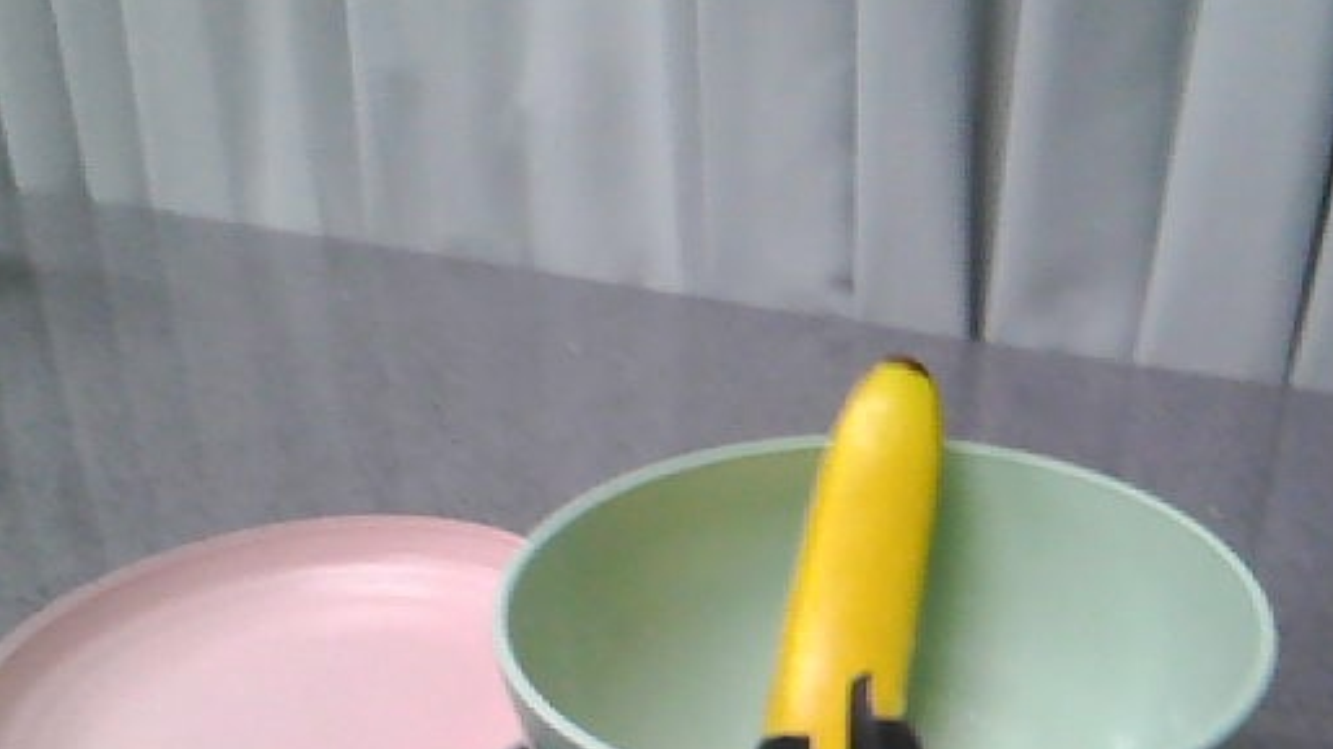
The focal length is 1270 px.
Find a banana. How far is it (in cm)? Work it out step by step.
Location: (857, 587)
Endpoints: (797, 565), (922, 588)
Apparent size = √((922 − 797)² + (588 − 565)²) = 127 px
True size ≈ 3.8 cm
Distance = focal length × true size ÷ apparent size = 1270 × 3.8 ÷ 127 = 38.0 cm
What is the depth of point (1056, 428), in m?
0.696
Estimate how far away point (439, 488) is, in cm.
61.7
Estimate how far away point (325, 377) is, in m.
0.752
